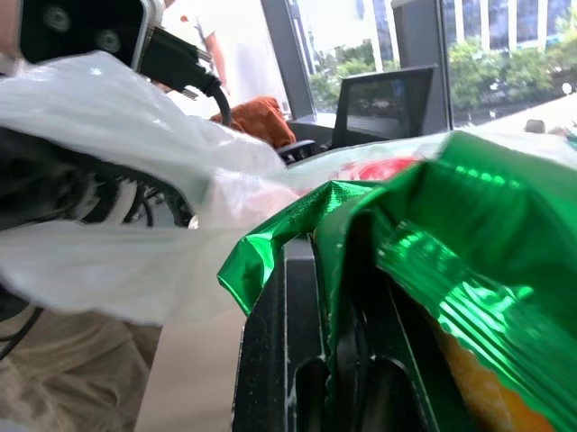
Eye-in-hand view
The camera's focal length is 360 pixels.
**Question:** Which is the more faraway one, point (318, 206) or point (434, 236)?
**Answer:** point (318, 206)

**Question:** So how far away from us is point (93, 195) in this picture? (in m) Round it. Number only.
**Answer:** 0.16

**Question:** the depth at point (328, 193)? (in m) Round it. Number only.
**Answer:** 0.11

**Question:** I want to know how far point (254, 239) is from the camera. (in m) Round it. Number only.
**Answer:** 0.10

